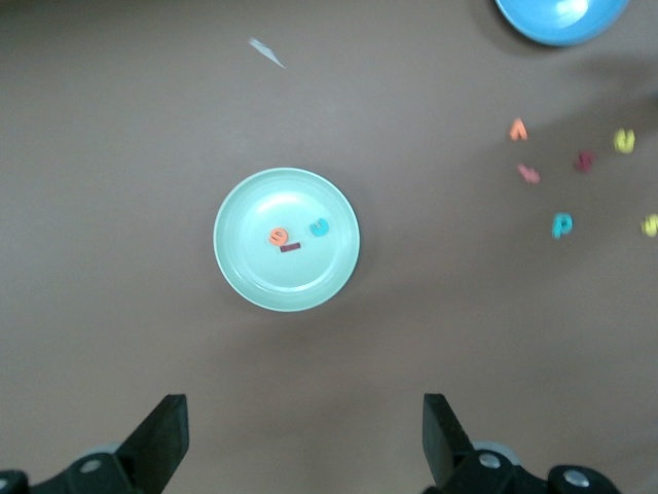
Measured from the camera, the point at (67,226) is 55 cm away.
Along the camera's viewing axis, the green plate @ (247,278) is 56 cm out.
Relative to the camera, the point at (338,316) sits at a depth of 59 cm.
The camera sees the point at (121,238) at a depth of 55 cm.
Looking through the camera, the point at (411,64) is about 54 cm away.
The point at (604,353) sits 62 cm from the camera.
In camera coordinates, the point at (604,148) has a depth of 57 cm.
